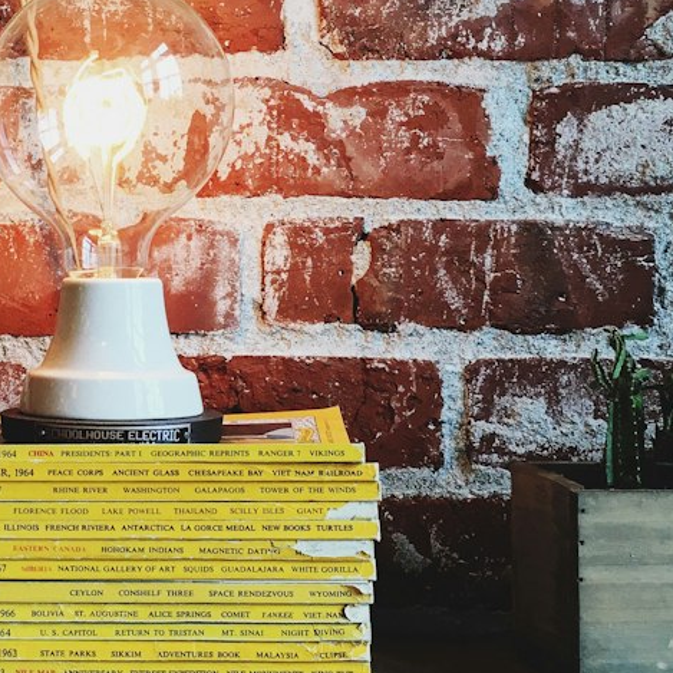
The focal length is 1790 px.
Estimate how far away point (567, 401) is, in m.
0.928
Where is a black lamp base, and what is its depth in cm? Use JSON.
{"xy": [111, 429], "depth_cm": 79.4}
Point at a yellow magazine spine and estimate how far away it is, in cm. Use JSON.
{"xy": [102, 650], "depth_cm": 75.8}
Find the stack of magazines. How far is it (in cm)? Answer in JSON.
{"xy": [72, 586], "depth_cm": 75.9}
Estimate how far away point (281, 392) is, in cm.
93.2
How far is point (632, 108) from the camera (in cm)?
92.5
